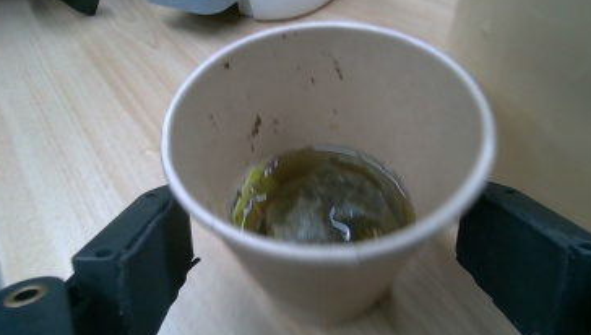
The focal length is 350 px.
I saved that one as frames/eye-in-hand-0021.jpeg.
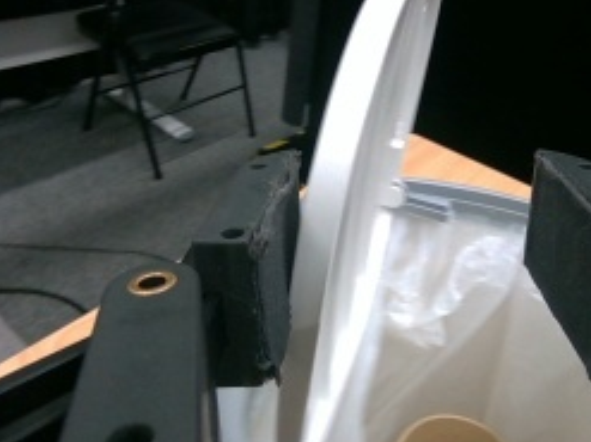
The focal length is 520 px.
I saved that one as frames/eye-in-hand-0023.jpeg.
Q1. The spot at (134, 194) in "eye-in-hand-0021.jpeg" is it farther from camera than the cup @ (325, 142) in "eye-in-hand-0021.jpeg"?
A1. Yes

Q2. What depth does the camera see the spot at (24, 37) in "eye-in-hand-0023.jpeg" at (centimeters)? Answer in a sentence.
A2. The picture puts the spot at (24, 37) in "eye-in-hand-0023.jpeg" at a depth of 190 centimeters.

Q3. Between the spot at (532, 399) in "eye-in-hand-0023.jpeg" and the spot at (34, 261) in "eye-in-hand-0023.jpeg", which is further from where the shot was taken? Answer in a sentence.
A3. Measured from the camera, the farther of the spot at (34, 261) in "eye-in-hand-0023.jpeg" and the spot at (532, 399) in "eye-in-hand-0023.jpeg" is the spot at (34, 261) in "eye-in-hand-0023.jpeg".

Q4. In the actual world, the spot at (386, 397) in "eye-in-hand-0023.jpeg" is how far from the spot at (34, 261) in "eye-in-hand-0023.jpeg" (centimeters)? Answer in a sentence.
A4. Going straight from the spot at (386, 397) in "eye-in-hand-0023.jpeg" to the spot at (34, 261) in "eye-in-hand-0023.jpeg" covers 145 centimeters.

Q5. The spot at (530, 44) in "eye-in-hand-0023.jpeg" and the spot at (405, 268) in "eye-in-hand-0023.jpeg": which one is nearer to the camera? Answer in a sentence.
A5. Measured from the camera, the closer of the spot at (530, 44) in "eye-in-hand-0023.jpeg" and the spot at (405, 268) in "eye-in-hand-0023.jpeg" is the spot at (405, 268) in "eye-in-hand-0023.jpeg".

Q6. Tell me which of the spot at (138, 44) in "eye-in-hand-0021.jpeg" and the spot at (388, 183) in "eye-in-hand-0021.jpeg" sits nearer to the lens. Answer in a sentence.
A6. Looking at the spot at (138, 44) in "eye-in-hand-0021.jpeg" and the spot at (388, 183) in "eye-in-hand-0021.jpeg", what sits nearer the lens is the spot at (388, 183) in "eye-in-hand-0021.jpeg".

